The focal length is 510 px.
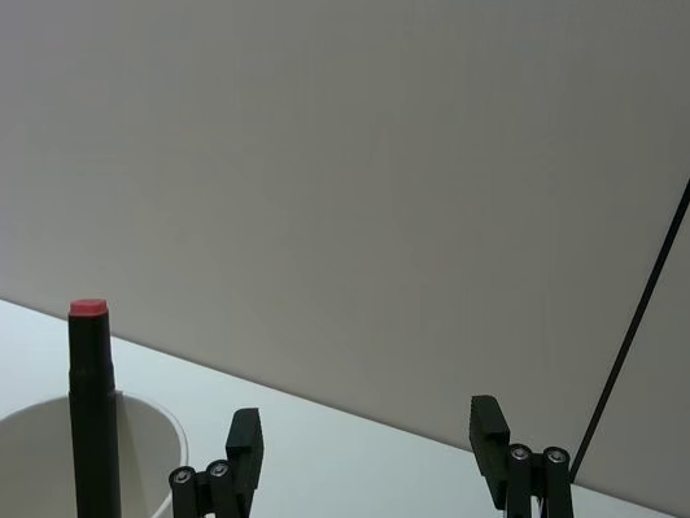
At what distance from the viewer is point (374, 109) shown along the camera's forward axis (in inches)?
10.72

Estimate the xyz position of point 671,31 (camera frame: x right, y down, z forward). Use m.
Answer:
(0.136, -0.094, 0.210)

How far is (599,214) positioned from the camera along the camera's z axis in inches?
9.90

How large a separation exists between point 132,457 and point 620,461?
28.0 centimetres

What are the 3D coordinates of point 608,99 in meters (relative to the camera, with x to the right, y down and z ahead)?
(0.119, -0.072, 0.229)

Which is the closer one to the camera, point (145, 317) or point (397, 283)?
point (397, 283)

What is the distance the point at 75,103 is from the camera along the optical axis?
34.9cm

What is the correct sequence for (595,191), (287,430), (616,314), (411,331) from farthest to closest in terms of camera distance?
(287,430) → (411,331) → (616,314) → (595,191)

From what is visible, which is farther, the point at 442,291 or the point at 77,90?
the point at 77,90

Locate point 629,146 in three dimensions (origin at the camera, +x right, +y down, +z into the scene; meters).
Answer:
(0.132, -0.052, 0.234)

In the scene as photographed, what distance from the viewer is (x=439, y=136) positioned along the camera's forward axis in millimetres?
266

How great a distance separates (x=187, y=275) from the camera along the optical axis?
0.382 metres

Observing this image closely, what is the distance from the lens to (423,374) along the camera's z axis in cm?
33.8

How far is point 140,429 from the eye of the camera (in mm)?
220

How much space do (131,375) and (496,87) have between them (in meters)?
0.343

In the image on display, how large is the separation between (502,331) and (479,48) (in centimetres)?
15.7

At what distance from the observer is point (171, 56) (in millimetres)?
305

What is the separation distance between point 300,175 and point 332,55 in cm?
7.2

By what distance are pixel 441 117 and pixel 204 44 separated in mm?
143

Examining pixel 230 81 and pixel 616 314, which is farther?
pixel 230 81

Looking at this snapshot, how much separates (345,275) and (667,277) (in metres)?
0.178

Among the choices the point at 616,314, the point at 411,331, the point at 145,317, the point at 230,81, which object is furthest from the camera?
the point at 145,317

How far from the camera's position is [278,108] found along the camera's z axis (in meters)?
0.293
